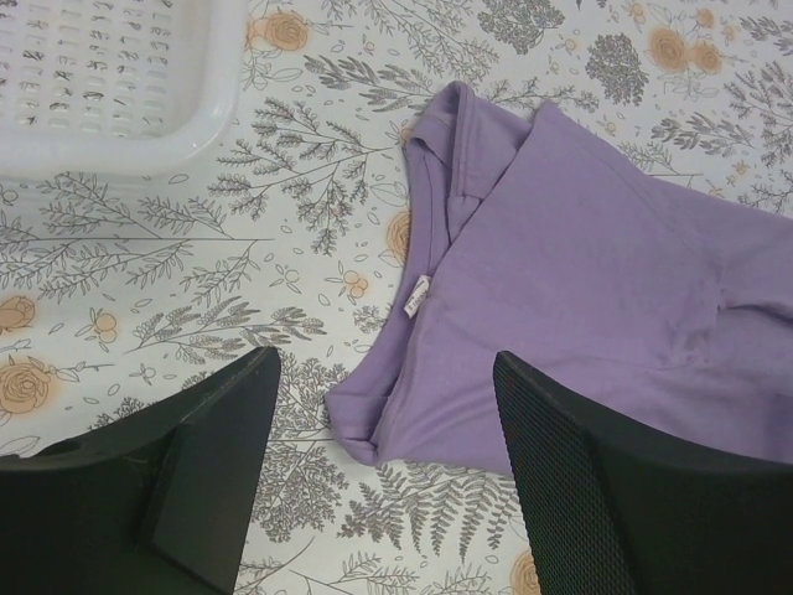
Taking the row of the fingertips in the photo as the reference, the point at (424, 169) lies above it.
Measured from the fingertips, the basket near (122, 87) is 0.250m away.
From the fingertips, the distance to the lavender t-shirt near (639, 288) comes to 0.287m.
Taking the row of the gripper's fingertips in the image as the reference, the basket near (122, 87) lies above it.
